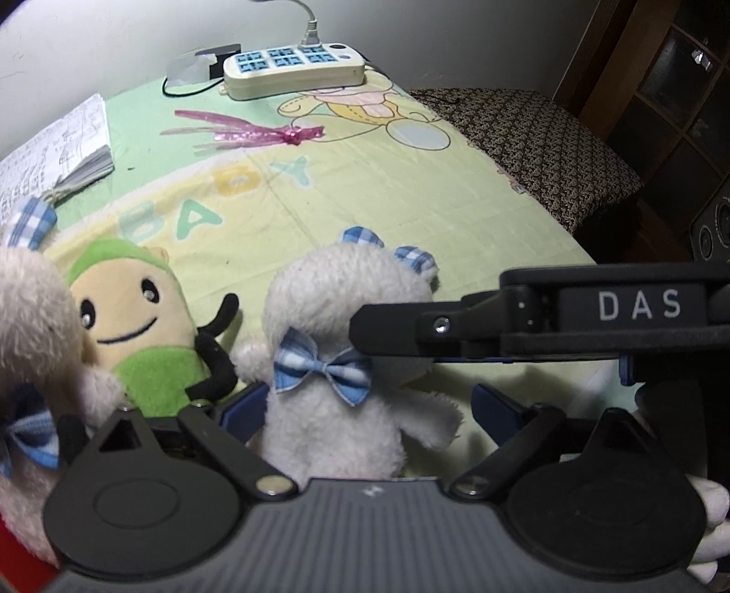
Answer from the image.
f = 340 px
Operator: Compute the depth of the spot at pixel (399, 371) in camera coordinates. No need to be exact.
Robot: ~5 inches
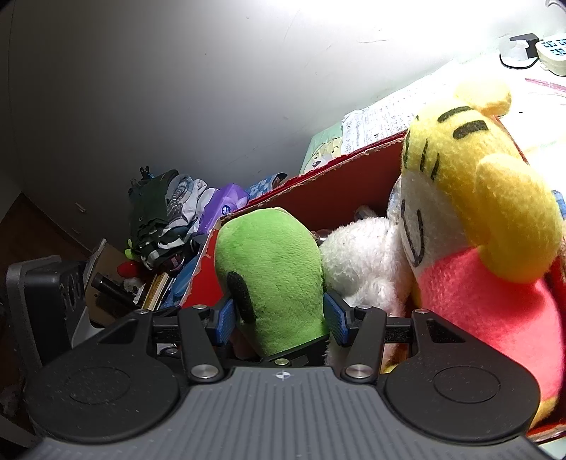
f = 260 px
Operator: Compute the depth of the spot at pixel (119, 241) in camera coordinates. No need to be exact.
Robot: ~57 inches
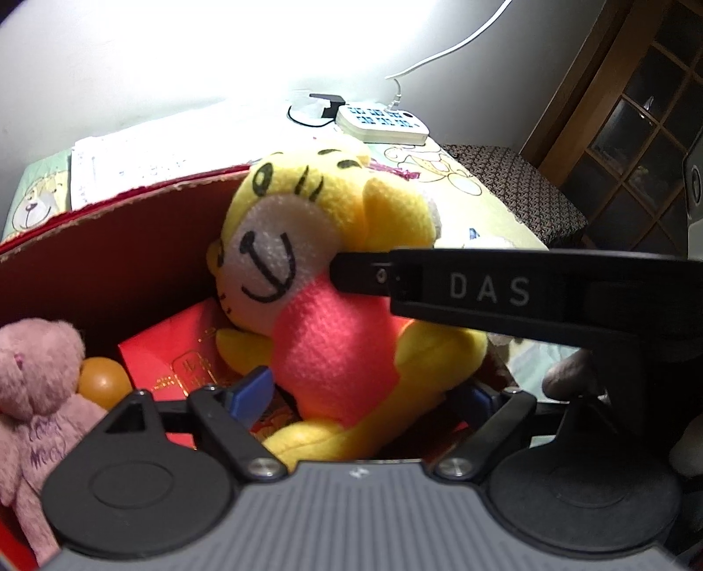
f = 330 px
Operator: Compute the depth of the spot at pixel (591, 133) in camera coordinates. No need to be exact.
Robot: ~42 inches
